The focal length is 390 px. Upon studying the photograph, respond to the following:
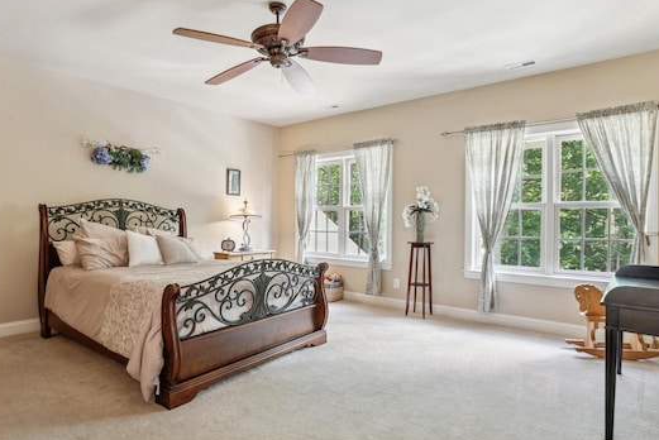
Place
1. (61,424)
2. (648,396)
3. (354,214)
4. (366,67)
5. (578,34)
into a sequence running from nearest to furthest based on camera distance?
1. (61,424)
2. (648,396)
3. (578,34)
4. (366,67)
5. (354,214)

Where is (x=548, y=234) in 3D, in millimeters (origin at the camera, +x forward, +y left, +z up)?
(4359, -2371, -157)

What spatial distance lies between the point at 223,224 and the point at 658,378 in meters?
5.08

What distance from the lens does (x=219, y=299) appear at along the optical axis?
2.86 m

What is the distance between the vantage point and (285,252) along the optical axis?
663cm

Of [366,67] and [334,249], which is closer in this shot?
[366,67]

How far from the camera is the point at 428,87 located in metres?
4.73

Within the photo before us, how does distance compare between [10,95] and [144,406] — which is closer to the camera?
[144,406]

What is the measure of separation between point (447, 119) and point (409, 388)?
3.38m

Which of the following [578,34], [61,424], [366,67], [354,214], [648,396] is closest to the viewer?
[61,424]

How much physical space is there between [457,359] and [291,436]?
1.81 m

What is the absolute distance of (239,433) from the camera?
2208mm

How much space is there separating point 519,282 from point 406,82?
2.59 m

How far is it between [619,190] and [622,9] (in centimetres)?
163

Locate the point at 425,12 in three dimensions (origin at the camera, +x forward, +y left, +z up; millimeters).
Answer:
(2981, -722, 1575)

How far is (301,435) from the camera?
220 centimetres

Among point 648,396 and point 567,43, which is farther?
point 567,43

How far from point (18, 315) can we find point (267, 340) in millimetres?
2776

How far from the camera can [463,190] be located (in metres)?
4.83

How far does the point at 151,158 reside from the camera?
4943mm

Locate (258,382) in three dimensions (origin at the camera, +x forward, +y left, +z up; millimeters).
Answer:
(2878, 529, -1204)

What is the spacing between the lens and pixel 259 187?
640 cm

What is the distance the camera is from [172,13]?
9.66 ft
